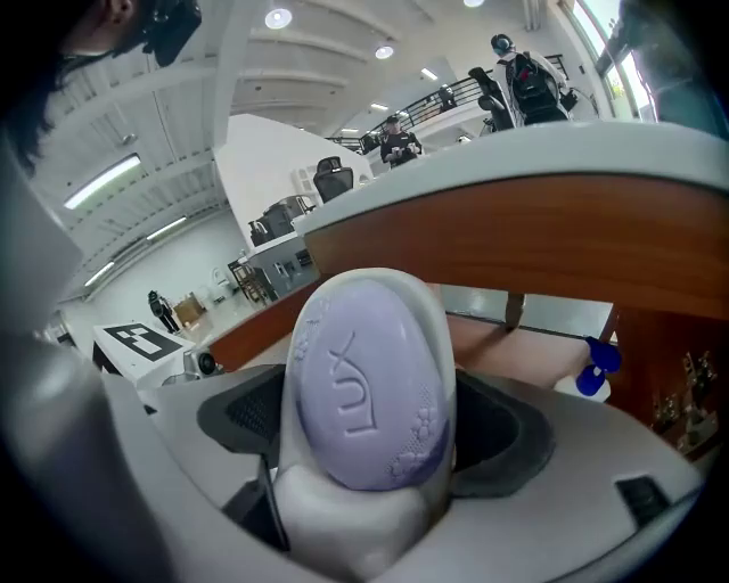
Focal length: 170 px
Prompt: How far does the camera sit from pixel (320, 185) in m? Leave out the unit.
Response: 1.66

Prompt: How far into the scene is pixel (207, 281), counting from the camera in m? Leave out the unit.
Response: 4.24

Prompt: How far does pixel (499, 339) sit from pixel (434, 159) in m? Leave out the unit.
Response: 0.39

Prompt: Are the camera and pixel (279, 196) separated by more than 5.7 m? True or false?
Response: False

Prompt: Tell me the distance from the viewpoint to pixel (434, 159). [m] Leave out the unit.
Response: 0.09

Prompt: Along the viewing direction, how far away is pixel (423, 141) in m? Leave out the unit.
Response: 4.69

